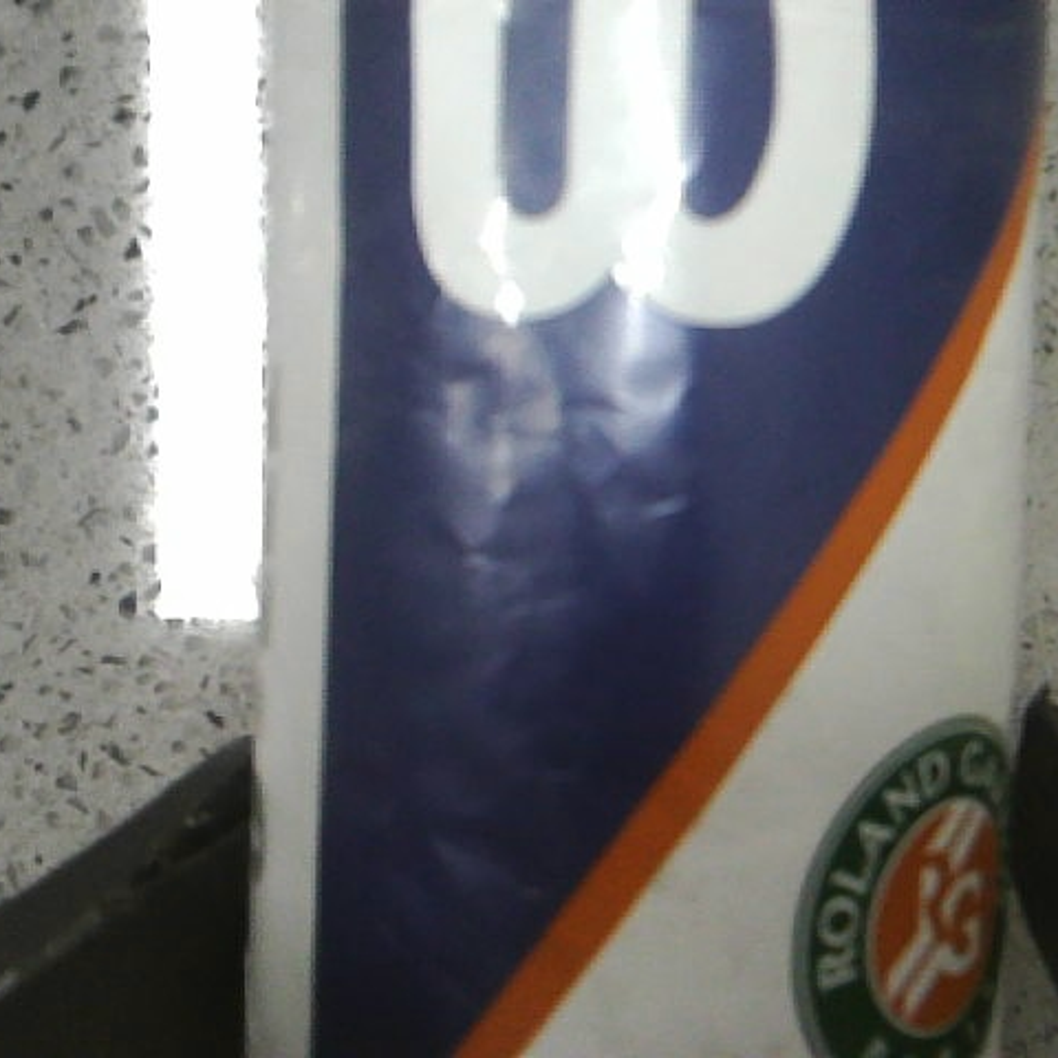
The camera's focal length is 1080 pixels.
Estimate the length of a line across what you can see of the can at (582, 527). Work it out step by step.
Physical span ≈ 5.3 cm
Opposite edges: (269, 522), (1016, 535)
Span in the image = √((1016 − 269)² + (535 − 522)²) = 747 px
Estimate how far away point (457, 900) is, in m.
0.071
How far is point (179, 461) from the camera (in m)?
0.138
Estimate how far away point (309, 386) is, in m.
0.072
